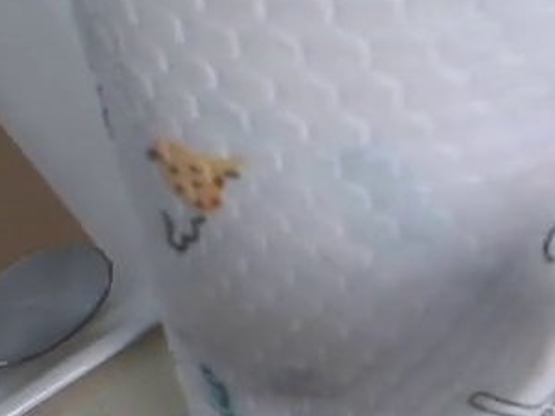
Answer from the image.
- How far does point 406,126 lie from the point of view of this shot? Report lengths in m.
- 0.099 metres
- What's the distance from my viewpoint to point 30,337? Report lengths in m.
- 0.303 metres
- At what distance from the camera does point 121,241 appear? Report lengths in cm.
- 33.6 centimetres
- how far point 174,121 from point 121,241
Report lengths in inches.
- 9.1 inches
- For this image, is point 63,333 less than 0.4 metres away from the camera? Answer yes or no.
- yes
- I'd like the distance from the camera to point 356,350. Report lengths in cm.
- 13.1 centimetres
